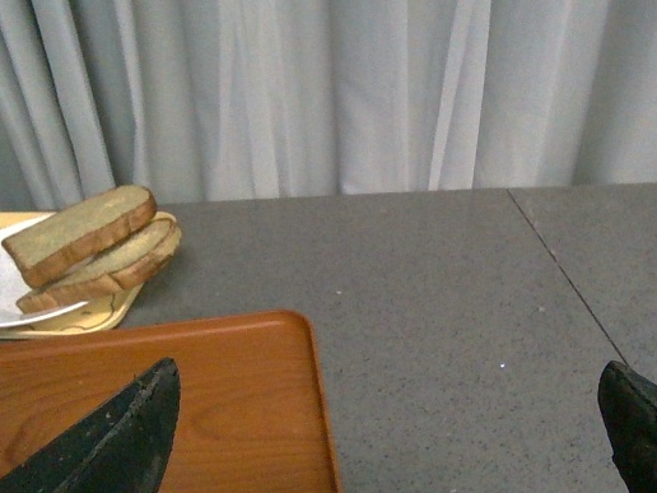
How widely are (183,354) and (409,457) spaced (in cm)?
21.6

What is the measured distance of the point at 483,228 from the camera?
62.3 centimetres

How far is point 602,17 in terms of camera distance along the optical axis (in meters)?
0.610

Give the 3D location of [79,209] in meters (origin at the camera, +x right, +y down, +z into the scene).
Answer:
(-0.236, -0.035, 0.489)

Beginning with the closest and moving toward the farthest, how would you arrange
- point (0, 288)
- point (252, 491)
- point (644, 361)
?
point (252, 491), point (644, 361), point (0, 288)

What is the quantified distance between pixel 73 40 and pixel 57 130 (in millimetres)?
117

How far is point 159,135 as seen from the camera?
0.662m

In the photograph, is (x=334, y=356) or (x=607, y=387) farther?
(x=334, y=356)

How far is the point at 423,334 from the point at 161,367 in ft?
1.275

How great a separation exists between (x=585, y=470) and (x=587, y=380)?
9.0 cm

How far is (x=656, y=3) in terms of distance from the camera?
1.908 ft

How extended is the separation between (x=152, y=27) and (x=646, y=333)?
610 mm

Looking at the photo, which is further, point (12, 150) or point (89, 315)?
point (12, 150)

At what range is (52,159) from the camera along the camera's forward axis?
0.661 m

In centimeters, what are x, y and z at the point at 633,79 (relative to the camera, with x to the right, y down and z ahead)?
(38.7, -21.2, 63.0)

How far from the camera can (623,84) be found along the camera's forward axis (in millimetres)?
641

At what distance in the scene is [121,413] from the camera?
81 mm

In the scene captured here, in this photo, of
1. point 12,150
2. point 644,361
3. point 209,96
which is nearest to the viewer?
point 644,361

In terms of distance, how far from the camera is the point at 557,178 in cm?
71.7

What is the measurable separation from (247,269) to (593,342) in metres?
0.355

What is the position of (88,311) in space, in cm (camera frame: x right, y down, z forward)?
(-23.8, 6.5, 50.9)

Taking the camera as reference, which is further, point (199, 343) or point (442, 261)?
point (442, 261)

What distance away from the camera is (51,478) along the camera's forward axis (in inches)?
2.66
